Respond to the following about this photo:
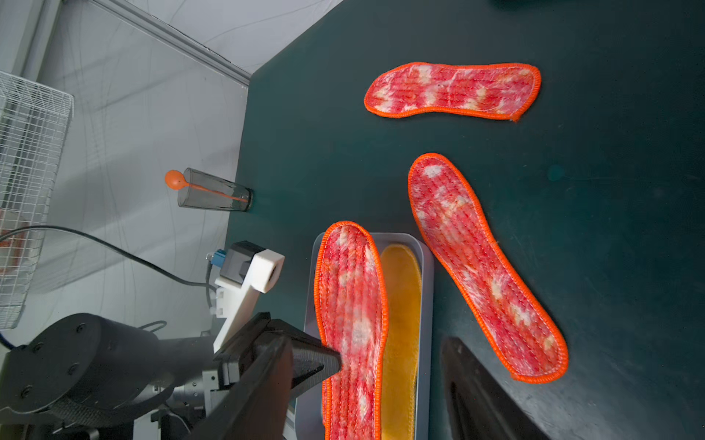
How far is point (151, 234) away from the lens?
631 millimetres

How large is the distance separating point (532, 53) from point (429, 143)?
0.13 m

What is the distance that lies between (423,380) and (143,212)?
28.56 inches

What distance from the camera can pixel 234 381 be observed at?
0.20m

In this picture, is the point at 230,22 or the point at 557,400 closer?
the point at 557,400

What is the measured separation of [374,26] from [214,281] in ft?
1.48

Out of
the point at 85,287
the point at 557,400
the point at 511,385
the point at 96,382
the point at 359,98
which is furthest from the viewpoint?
the point at 85,287

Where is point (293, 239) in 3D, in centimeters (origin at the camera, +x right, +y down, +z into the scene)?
(-12.9, 4.5, 47.9)

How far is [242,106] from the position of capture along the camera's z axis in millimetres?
773

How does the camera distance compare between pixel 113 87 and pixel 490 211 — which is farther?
pixel 113 87

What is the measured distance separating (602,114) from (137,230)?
34.21 inches

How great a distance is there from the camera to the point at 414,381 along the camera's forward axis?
0.27 m

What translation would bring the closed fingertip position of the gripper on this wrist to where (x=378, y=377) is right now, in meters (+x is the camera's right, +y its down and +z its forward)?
(0.016, 0.087, 0.128)

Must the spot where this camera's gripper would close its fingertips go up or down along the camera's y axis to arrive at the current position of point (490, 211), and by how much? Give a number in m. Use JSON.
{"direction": "up", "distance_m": 0.054}

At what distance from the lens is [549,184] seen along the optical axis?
0.23 metres

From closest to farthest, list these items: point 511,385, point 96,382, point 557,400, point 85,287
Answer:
point 96,382 → point 557,400 → point 511,385 → point 85,287

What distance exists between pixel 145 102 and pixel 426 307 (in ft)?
2.55

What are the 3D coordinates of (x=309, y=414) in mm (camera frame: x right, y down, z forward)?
(-71, 264, 348)

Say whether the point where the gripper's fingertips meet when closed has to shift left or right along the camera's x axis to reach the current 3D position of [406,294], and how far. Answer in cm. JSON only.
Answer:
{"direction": "right", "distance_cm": 5.3}

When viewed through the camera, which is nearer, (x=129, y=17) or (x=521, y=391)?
(x=521, y=391)

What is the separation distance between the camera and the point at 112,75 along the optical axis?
1.862 ft

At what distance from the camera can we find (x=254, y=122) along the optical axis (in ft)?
2.29

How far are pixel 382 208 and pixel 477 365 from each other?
0.910 ft

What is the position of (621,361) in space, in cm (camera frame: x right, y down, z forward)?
(19.4, 10.3, 18.4)

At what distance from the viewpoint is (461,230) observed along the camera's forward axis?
271 mm

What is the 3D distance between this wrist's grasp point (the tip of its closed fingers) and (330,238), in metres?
0.16

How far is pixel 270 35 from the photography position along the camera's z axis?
2.091 ft
